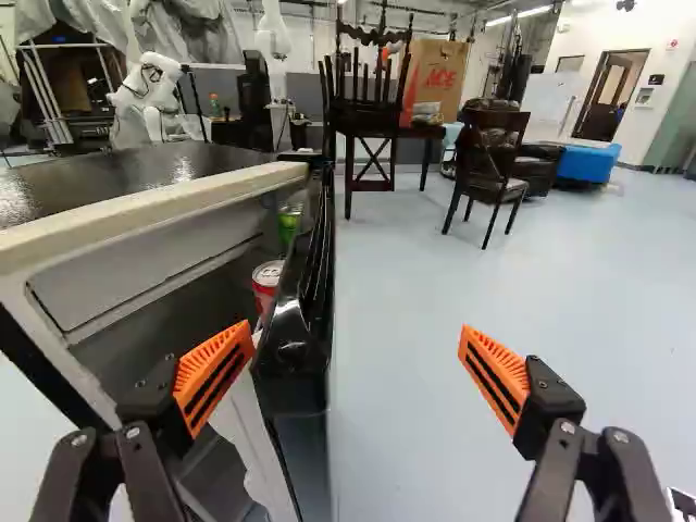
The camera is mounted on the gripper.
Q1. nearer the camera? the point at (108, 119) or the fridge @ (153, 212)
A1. The fridge @ (153, 212)

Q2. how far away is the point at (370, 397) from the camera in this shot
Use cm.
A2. 91.4 cm

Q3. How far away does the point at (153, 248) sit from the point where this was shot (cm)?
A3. 36.0 cm

